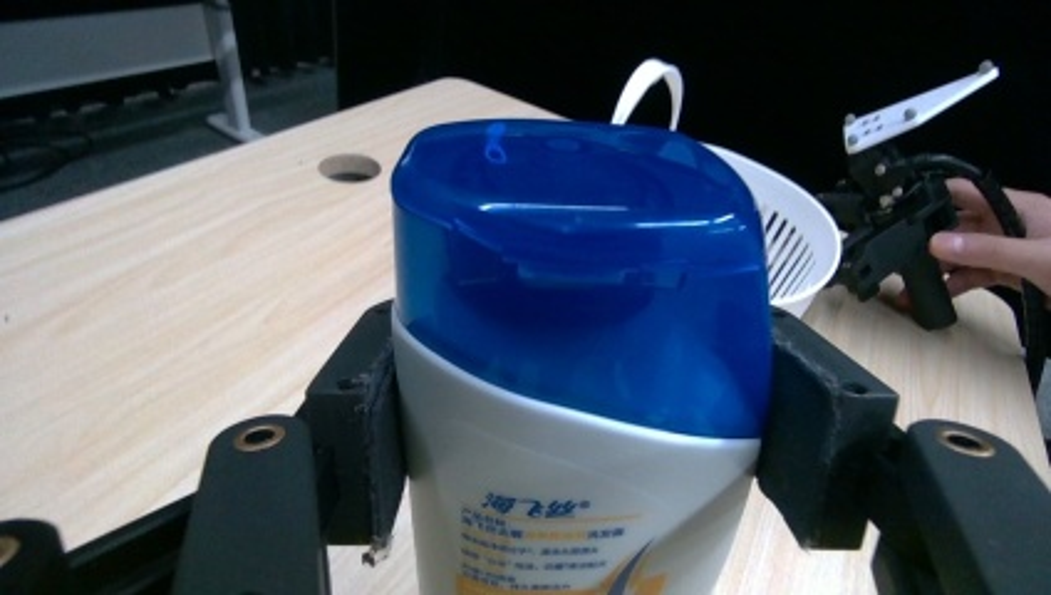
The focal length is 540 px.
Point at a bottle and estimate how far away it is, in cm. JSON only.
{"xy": [581, 316], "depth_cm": 6.2}
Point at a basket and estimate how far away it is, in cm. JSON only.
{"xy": [804, 244], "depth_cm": 30.3}
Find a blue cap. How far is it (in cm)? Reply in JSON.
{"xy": [581, 259], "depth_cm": 6.0}
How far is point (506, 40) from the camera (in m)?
1.351
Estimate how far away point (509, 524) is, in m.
0.073
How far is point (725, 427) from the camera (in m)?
0.073
